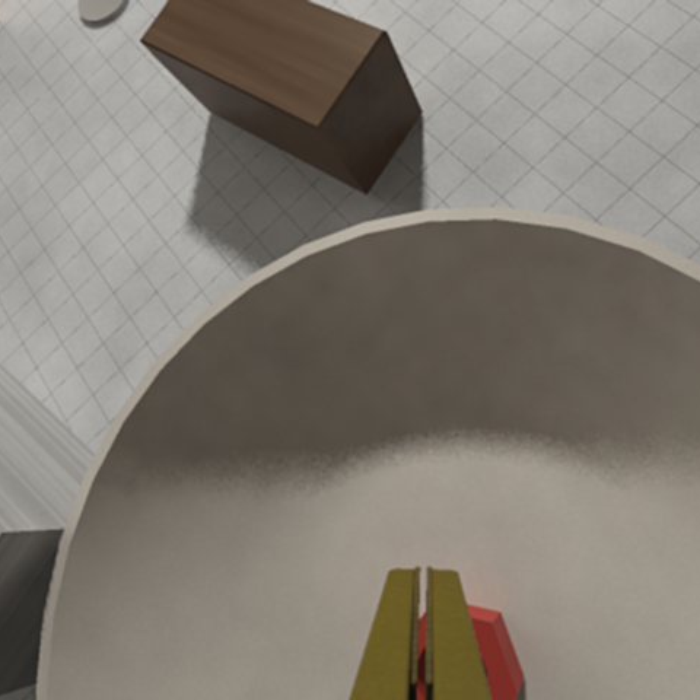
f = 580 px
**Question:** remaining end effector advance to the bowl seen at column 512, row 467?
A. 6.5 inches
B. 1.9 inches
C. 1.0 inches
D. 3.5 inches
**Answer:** B

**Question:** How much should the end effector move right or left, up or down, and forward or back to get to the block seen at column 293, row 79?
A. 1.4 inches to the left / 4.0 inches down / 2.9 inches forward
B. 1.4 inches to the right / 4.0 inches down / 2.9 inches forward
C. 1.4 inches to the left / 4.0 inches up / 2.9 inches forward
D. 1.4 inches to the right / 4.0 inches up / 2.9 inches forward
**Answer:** C

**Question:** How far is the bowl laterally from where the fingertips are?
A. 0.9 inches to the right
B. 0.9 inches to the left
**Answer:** A

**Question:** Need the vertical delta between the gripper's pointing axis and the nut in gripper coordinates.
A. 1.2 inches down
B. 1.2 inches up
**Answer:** A

